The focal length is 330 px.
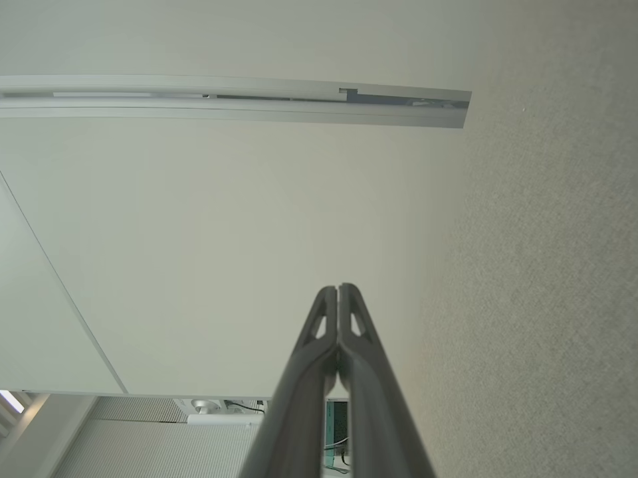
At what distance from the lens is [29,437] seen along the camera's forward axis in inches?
81.35

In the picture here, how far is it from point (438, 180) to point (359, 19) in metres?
0.337

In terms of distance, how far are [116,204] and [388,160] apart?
0.613 meters

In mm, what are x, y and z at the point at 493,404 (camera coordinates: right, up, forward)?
(139, -132, 242)

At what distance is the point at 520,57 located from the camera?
0.808 feet

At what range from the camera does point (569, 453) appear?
0.538ft

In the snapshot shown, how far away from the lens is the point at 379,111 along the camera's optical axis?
0.654 meters

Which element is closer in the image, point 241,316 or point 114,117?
point 114,117

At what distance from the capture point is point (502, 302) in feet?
0.788

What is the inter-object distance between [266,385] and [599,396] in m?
1.086

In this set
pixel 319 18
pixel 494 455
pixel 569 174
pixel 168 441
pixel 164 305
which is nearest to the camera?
pixel 569 174

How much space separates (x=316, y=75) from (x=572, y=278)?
582mm

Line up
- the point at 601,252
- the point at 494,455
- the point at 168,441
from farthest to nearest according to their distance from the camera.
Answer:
the point at 168,441 → the point at 494,455 → the point at 601,252

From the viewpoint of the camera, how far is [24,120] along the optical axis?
68.6 centimetres

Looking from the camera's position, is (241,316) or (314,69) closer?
(314,69)

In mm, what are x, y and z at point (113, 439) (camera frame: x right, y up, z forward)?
(-1550, -1504, 2364)

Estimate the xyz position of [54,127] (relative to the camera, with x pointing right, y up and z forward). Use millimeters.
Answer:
(-533, 225, 687)

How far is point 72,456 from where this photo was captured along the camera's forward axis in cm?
226.1

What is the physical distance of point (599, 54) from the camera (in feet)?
0.541

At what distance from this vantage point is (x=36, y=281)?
82.5 centimetres

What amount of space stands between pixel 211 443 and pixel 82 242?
2072mm

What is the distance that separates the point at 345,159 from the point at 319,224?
0.545ft

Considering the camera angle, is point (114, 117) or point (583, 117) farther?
point (114, 117)
